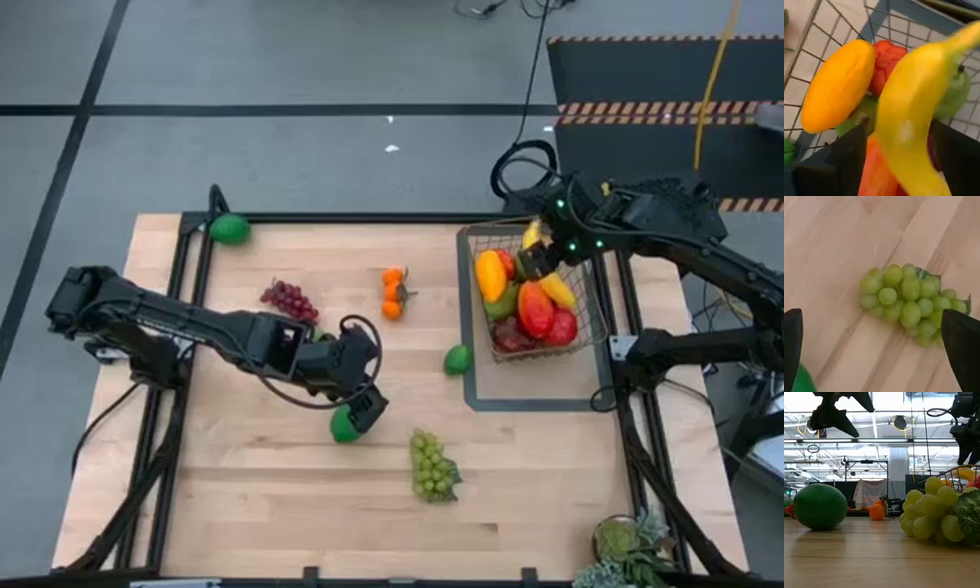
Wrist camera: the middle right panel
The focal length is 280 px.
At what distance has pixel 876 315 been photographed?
29.3cm

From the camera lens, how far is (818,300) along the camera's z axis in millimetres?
274

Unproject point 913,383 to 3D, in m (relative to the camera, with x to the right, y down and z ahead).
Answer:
(0.033, 0.099, 0.319)

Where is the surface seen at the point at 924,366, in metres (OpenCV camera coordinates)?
(0.047, 0.082, 0.329)

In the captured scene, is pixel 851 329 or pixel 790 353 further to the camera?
pixel 851 329

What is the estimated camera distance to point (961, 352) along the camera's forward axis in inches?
3.77

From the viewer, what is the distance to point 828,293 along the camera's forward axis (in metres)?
0.28

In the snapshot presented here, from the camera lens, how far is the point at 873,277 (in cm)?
26.9

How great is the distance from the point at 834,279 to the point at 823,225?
0.06 meters

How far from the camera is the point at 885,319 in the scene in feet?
1.00

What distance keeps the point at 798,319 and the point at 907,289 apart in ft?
0.61

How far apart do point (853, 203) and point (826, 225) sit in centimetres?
4.4

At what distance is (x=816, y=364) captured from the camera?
0.27m

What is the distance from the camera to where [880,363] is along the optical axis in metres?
0.30

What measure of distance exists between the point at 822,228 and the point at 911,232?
113 mm

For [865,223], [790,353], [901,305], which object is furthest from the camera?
[865,223]

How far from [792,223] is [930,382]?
0.23 metres

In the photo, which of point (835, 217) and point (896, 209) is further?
point (896, 209)

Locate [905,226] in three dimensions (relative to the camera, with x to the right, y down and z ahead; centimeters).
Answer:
(2.7, -8.2, 33.7)

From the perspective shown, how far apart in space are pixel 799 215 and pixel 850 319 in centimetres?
11.9

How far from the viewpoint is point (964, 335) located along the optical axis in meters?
0.09

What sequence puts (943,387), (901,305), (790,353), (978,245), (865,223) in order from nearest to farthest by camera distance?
1. (790,353)
2. (901,305)
3. (865,223)
4. (943,387)
5. (978,245)
